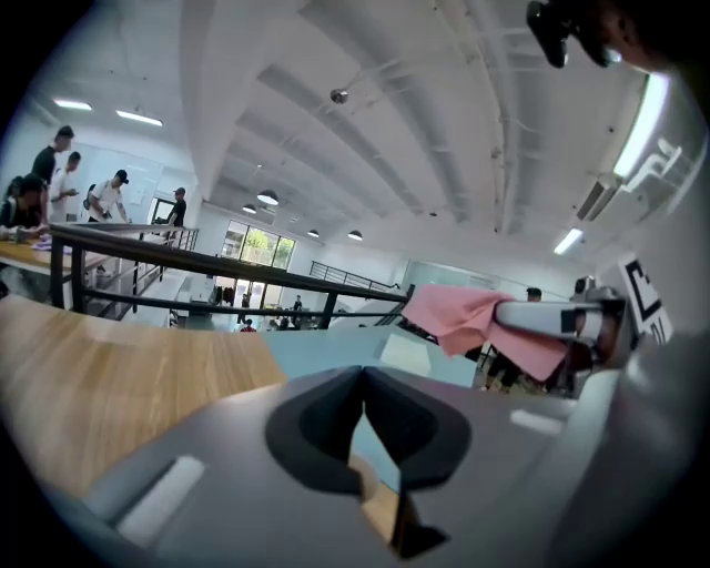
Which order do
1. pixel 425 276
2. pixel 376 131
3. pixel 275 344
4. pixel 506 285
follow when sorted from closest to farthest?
pixel 275 344 < pixel 376 131 < pixel 506 285 < pixel 425 276

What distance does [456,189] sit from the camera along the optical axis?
349.4 centimetres

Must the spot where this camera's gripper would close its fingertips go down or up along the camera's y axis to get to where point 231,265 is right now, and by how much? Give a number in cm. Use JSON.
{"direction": "up", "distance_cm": 13.2}

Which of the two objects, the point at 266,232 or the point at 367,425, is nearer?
the point at 367,425

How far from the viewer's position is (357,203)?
20.235 feet

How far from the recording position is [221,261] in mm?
658

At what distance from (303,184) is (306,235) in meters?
2.772

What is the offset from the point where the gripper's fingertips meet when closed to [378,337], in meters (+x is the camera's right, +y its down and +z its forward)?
(0.127, 0.338, 1.029)

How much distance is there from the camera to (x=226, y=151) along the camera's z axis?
3.346 m

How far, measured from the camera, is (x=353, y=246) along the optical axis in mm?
7269

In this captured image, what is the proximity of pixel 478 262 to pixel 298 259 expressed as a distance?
23.883ft

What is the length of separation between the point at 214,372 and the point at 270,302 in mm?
9485

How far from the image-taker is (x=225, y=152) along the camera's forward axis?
3334 millimetres

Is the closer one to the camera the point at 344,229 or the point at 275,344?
the point at 275,344

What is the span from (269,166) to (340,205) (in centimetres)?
312.1

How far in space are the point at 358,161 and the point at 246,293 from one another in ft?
25.552

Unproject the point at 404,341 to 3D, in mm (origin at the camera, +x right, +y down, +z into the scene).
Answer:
(289, 382, 1030)

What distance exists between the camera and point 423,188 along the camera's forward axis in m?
4.183

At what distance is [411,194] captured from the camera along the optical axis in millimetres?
4809

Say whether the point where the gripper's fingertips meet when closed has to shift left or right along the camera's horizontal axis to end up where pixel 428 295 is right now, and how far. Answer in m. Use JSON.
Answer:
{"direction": "right", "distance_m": 0.067}

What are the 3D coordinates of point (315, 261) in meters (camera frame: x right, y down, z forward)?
(-2.187, -1.041, 8.161)

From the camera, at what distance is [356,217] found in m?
7.405

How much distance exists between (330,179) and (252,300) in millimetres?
7132

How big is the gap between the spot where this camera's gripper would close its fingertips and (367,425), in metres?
0.441

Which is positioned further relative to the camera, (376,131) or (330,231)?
(330,231)

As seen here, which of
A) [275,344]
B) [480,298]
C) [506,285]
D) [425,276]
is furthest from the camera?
[425,276]

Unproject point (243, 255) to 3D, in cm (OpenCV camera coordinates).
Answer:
(-516.2, -117.7, 656.1)
